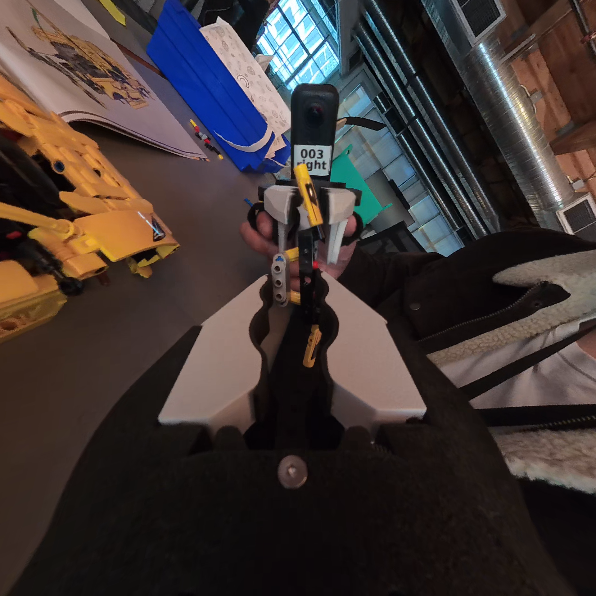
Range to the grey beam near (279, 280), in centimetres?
roughly 14.0 centimetres
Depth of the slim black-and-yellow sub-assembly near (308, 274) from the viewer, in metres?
roughly 0.138 metres
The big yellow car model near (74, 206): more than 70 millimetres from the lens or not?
yes
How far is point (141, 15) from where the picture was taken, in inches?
roughly 113.5 inches
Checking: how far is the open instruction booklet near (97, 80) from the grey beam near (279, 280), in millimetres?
roughly 331 millimetres
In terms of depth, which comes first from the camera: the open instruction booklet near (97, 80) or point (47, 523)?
point (47, 523)
